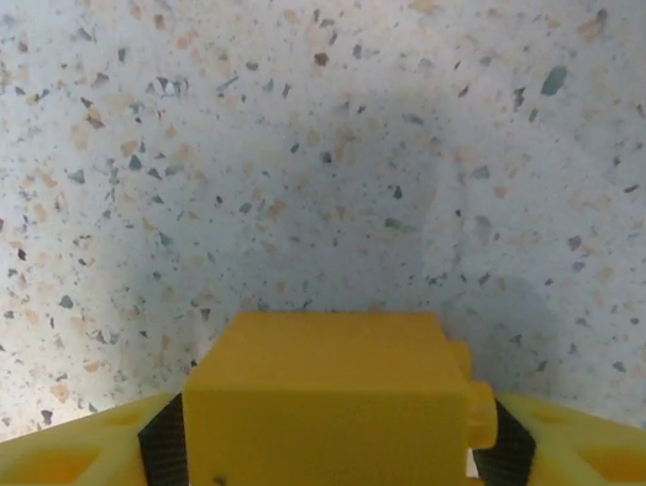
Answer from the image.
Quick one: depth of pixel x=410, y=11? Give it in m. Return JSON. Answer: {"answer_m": 0.083}
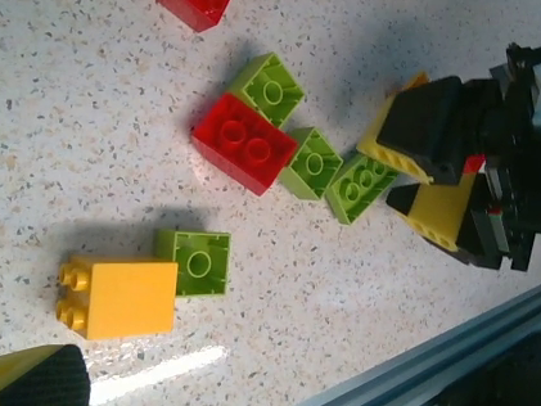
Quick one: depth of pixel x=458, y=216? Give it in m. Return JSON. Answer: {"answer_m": 0.316}
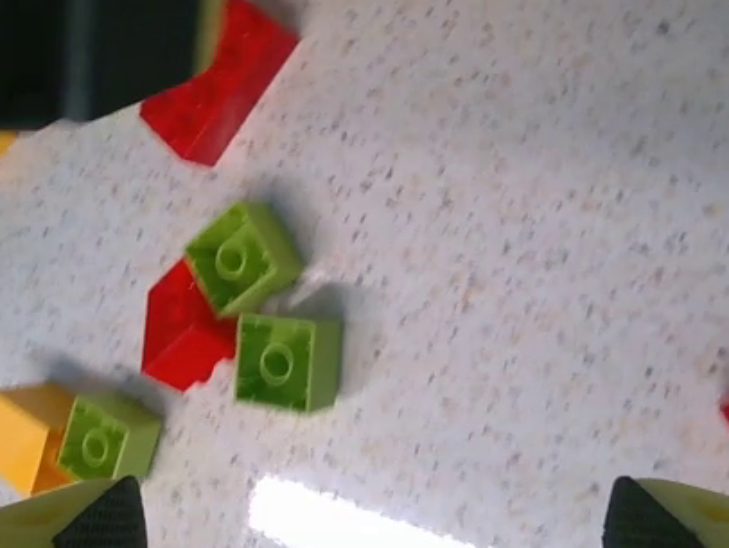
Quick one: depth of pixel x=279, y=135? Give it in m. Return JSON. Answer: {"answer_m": 0.274}
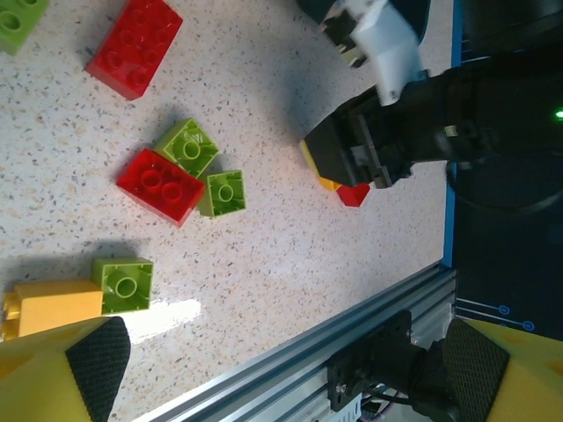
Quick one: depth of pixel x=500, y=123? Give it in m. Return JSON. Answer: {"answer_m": 0.185}
